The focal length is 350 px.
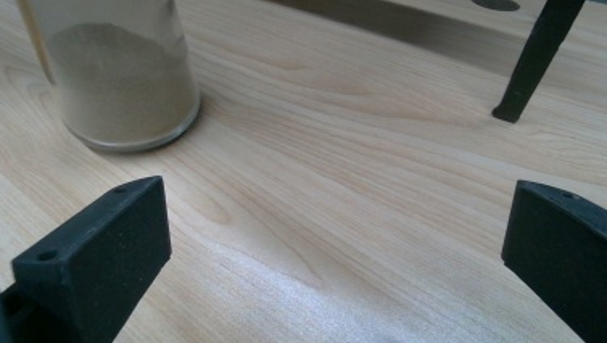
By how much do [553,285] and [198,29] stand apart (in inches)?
11.23

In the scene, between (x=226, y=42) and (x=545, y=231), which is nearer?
(x=545, y=231)

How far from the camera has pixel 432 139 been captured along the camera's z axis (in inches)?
7.76

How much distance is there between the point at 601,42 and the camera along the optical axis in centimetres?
29.7

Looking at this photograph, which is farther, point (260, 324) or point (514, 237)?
point (260, 324)

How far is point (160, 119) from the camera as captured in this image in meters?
0.173

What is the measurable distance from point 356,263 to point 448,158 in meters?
0.084

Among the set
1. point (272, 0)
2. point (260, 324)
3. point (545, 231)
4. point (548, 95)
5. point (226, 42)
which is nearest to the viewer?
point (545, 231)

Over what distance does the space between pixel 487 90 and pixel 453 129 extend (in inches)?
2.21

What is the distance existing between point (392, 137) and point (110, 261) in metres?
0.161

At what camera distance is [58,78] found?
154mm

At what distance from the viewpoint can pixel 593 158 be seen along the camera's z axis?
0.191m

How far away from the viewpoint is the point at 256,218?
0.154 meters

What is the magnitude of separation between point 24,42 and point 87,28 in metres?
0.172

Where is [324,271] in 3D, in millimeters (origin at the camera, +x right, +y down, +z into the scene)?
(8, 39, 138)

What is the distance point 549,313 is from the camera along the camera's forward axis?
0.425 feet

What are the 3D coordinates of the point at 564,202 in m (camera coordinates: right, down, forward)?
(0.059, 0.007, 0.078)

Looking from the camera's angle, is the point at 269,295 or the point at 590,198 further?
the point at 590,198

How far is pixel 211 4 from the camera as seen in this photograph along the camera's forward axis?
0.323 m

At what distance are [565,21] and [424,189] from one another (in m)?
0.105

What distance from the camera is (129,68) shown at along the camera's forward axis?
153 mm

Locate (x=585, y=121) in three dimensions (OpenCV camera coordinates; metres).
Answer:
(0.175, -0.031, 0.215)

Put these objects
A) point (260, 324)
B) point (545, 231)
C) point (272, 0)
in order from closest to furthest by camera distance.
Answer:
1. point (545, 231)
2. point (260, 324)
3. point (272, 0)
